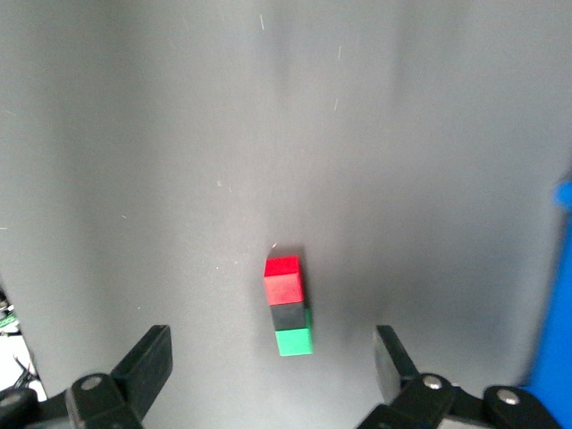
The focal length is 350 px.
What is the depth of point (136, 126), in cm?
31.2
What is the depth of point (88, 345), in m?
0.404
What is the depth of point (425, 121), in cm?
31.0
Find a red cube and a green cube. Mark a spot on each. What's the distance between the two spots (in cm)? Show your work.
Red cube: pixel (282, 276), depth ≈ 32.8 cm
Green cube: pixel (295, 341), depth ≈ 36.0 cm
Offset across the image ≈ 7.5 cm
Depth offset = 36.0 - 32.8 = 3.2 cm
Total distance = √(offset across the image² + depth offset²) = √(7.5² + 3.2²) = 8.2 cm
